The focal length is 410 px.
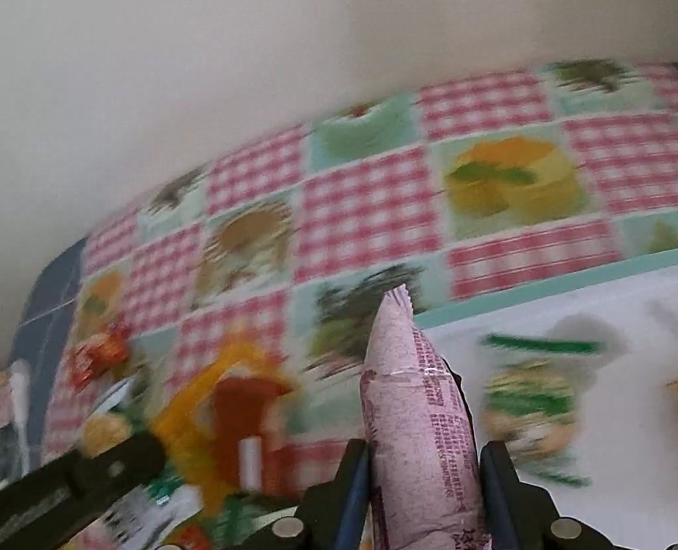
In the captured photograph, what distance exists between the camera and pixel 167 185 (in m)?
0.504

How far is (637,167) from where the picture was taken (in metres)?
0.258

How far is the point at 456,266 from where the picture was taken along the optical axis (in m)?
0.273

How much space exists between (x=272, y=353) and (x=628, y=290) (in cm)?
24.7

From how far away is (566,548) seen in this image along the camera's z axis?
54mm

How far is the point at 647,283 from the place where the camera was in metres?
0.198

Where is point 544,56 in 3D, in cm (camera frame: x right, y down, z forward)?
(20.8, -25.4, 36.7)

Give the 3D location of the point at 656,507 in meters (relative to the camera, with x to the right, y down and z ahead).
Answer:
(0.154, 0.112, 0.132)

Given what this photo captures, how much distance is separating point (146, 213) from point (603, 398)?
1.714 feet

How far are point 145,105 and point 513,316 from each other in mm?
498

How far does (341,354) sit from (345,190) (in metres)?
0.160

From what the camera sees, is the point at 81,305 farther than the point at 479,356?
Yes

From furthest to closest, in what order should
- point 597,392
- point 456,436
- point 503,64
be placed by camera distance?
point 503,64 → point 597,392 → point 456,436

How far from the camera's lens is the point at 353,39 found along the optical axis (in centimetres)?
39.2

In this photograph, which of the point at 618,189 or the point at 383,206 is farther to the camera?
the point at 383,206

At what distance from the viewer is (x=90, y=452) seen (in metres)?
0.152

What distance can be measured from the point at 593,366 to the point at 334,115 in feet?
1.155

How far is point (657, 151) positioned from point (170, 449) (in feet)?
1.453

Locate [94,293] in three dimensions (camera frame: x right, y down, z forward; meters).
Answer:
(-0.338, 0.009, 0.489)

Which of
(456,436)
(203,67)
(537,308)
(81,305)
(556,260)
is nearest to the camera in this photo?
(456,436)

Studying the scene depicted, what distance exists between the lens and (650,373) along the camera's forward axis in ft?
0.567

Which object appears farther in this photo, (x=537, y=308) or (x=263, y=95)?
(x=263, y=95)

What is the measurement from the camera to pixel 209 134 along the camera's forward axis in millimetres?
489
